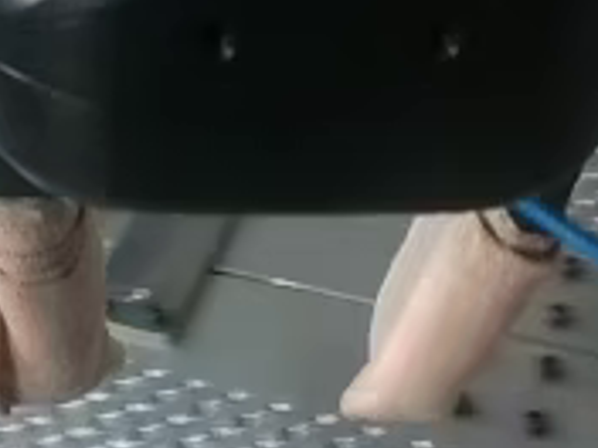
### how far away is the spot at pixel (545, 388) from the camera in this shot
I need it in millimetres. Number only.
438

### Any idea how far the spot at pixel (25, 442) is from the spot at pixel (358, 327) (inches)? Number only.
6.1

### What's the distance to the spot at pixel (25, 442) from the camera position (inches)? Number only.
16.7

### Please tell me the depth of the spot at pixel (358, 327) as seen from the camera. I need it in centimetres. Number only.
46.6

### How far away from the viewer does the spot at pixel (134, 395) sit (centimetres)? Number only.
44.2

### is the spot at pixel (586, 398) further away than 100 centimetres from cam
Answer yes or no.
No

